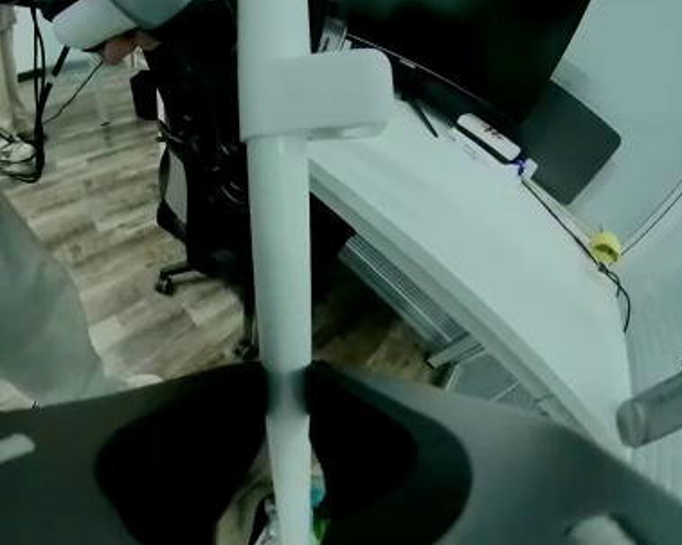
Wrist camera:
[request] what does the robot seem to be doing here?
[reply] it seems to be handling a long pole next to a desk in an office.
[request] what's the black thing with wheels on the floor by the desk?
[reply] an office chair
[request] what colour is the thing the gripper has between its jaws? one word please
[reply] white
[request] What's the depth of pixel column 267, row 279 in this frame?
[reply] 9.3 cm
